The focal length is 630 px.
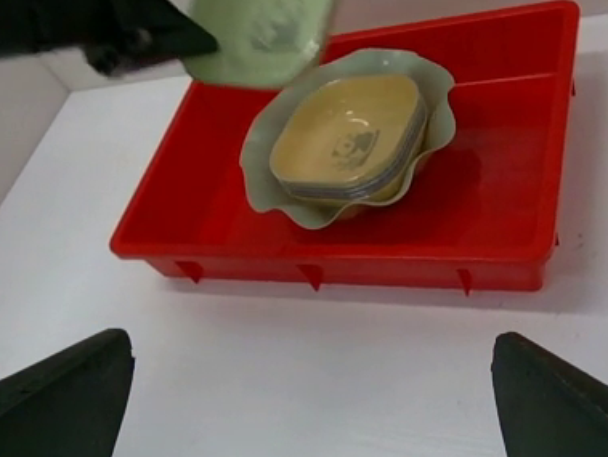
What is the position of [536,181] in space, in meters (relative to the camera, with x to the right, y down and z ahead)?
(0.212, -0.042, 0.568)

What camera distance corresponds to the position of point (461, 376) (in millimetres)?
490

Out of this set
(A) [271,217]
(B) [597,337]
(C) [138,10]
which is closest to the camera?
(B) [597,337]

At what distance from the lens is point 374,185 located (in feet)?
1.858

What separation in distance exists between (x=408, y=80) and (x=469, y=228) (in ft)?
0.525

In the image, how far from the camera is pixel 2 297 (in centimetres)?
80.7

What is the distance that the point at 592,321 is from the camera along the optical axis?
18.61 inches

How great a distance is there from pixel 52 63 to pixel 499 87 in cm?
70.6

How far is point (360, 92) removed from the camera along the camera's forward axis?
2.186 ft

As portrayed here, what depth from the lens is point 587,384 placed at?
4.06 inches

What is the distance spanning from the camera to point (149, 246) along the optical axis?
0.621m

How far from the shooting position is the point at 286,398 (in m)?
0.545

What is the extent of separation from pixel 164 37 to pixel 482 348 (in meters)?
0.354

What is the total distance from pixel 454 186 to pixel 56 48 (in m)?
0.363

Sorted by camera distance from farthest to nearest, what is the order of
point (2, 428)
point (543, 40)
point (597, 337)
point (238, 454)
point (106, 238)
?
point (106, 238)
point (543, 40)
point (238, 454)
point (597, 337)
point (2, 428)

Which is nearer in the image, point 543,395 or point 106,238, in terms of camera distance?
point 543,395

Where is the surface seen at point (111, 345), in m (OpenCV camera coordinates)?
(-0.042, 0.026, 0.138)

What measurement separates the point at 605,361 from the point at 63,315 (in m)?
0.579

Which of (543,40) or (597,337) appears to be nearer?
(597,337)

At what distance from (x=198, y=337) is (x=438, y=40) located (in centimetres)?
38.9

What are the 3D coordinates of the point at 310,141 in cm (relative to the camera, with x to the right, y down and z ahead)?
(0.7, -9.0, 66.5)

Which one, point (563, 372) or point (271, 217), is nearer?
point (563, 372)

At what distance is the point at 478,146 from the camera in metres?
0.623
